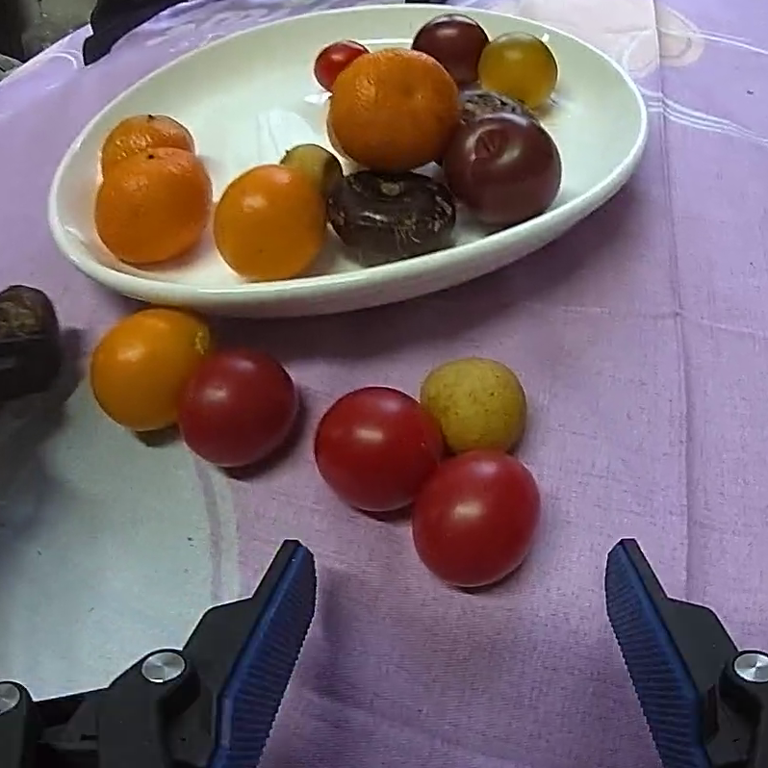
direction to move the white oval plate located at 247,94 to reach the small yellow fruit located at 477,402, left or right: right
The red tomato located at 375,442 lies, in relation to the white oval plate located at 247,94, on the right side of it in the image.
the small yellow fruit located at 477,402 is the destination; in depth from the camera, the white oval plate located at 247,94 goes closer
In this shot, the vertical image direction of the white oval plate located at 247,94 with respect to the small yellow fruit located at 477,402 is up.
